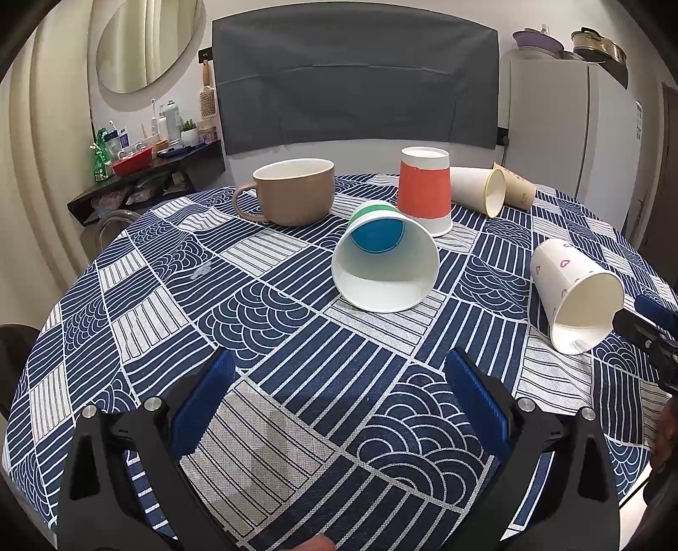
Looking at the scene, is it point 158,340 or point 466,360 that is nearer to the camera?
point 466,360

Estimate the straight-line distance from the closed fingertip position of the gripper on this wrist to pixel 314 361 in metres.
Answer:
0.04

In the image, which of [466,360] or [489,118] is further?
[489,118]

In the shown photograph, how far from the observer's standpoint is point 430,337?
172mm

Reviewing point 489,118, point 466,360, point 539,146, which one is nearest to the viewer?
point 466,360

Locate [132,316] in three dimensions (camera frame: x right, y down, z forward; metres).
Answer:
(-0.196, 0.038, 0.190)

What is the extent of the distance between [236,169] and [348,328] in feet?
3.24

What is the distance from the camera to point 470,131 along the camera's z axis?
2.914ft

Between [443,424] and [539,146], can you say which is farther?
[539,146]

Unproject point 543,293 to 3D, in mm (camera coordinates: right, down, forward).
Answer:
(169, 14, 167)

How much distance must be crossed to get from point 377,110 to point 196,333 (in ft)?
3.19

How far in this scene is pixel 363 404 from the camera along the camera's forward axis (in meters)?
0.14

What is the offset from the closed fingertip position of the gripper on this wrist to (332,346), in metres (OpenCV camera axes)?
(-0.004, 0.012, 0.040)

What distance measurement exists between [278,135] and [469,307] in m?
0.94

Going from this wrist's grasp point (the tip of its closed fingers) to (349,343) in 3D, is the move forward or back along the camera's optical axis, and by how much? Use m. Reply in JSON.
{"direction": "forward", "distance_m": 0.042}

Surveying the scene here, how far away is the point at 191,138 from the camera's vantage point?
787mm

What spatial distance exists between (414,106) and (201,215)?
2.923 ft

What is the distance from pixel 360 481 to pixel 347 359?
0.08 metres

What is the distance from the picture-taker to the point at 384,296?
0.20 metres

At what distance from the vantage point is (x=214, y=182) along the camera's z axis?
2.765ft

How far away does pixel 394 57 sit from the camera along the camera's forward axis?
70.4 centimetres

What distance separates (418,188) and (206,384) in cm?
25.8

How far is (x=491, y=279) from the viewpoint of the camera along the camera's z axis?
21.5 cm

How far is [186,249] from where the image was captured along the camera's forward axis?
0.28m

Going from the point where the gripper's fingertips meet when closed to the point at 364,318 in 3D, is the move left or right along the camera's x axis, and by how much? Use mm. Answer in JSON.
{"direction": "right", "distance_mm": 20}

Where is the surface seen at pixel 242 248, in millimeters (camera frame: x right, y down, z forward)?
(-107, -31, 278)

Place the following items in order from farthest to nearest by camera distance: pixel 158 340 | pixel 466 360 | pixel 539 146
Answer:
pixel 539 146
pixel 158 340
pixel 466 360
